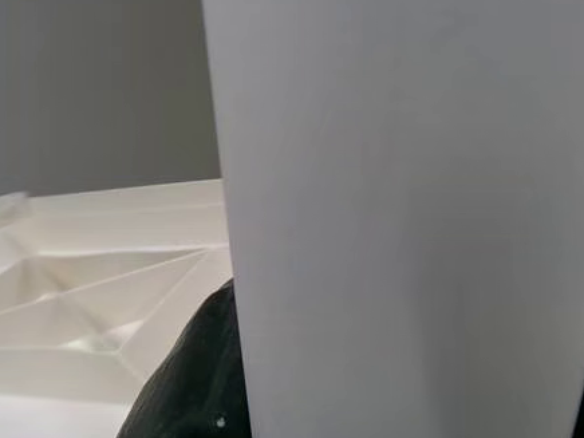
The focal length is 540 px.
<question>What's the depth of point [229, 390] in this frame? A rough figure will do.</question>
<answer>Maybe 6 cm.</answer>
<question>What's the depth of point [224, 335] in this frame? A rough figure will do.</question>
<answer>Maybe 7 cm.</answer>
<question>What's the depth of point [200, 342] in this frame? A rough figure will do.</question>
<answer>Maybe 7 cm.</answer>
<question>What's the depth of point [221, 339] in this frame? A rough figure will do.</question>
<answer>Maybe 7 cm.</answer>
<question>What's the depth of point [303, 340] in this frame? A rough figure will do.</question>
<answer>Maybe 5 cm.</answer>
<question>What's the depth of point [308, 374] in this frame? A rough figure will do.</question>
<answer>Maybe 5 cm.</answer>
